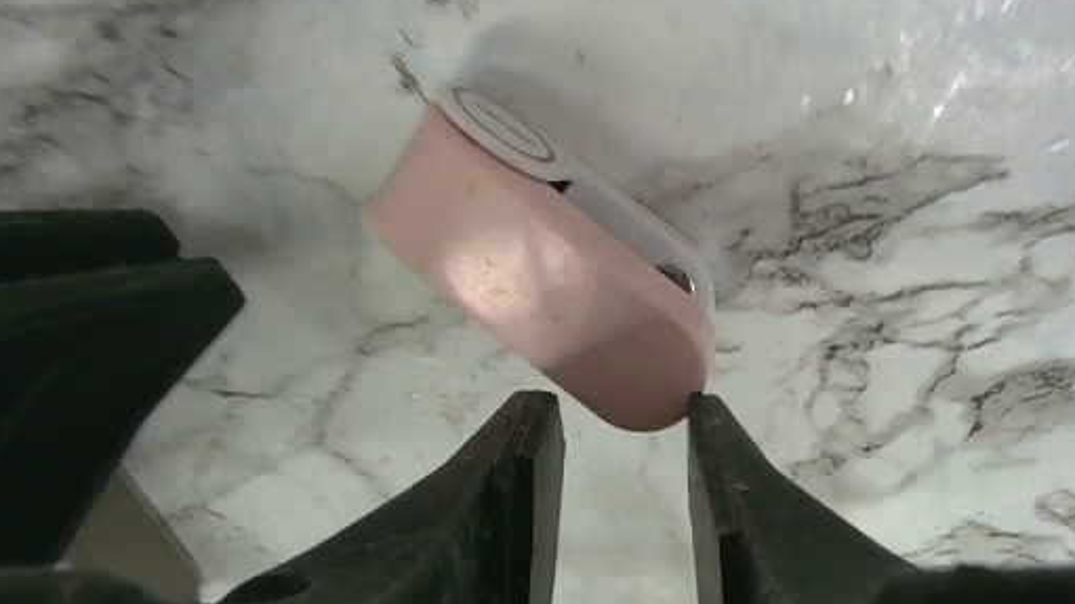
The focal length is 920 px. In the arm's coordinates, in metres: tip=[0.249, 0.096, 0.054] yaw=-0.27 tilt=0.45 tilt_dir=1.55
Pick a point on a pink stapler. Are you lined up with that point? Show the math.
Pink stapler: at (577, 274)
Spot straight below the gripper: (621, 410)
Gap right in the image ≈ -0.007 m
Gap up in the image ≈ 0.023 m
Image right, in the arm's axes = (cos(yaw), sin(yaw)) = (cos(-0.27), sin(-0.27)) = (0.964, -0.267)
Image up, in the arm's axes = (-sin(yaw), cos(yaw)) = (0.267, 0.964)
Move = gap right × image right + gap up × image up = -0.007 × (0.964, -0.267) + 0.023 × (0.267, 0.964) = (-0.001, 0.024) m
New position = tip + move = (0.249, 0.096) + (-0.001, 0.024) = (0.248, 0.120) m
Distance to move = √((-0.001)² + 0.024²) = 0.024 m
Lined up (within 0.02 m)? 0.024 ≥ 0.02, so no
